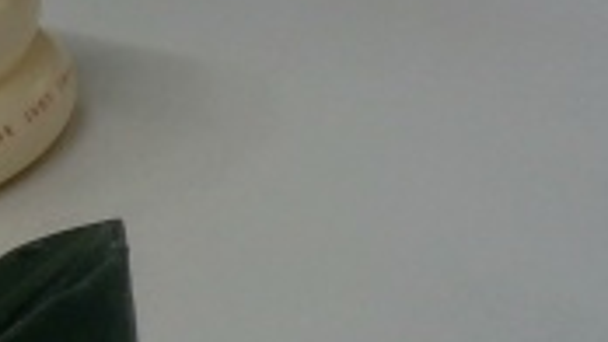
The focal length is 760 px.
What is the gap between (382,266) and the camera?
210 millimetres

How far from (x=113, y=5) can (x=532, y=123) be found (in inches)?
8.84

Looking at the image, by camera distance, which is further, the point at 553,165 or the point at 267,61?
the point at 267,61

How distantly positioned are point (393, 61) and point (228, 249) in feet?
0.369

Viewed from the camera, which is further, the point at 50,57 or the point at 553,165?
the point at 50,57

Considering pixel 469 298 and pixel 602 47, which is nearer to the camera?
pixel 469 298

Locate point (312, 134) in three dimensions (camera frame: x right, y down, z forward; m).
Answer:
(0.004, -0.013, 0.269)

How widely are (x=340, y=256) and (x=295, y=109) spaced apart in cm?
8.2

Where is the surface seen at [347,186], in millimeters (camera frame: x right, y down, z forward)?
(15, 5, 242)

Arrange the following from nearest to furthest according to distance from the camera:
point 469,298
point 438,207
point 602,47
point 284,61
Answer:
point 469,298
point 438,207
point 602,47
point 284,61

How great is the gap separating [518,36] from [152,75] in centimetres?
14.9

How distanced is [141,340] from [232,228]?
4.5cm

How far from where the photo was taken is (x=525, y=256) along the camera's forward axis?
7.97 inches

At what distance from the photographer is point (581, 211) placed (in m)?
0.212

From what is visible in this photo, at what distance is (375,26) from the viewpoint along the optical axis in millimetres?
324

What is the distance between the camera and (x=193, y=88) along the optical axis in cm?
30.9

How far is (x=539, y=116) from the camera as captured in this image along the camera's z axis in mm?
252

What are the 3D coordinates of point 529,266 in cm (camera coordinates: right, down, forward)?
(6.1, 2.6, 19.9)

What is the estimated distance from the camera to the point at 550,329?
0.181m

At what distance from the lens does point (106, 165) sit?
277mm

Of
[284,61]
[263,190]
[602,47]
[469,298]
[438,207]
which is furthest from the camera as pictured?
[284,61]

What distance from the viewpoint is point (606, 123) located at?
242mm

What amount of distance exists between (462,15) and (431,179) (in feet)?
0.365
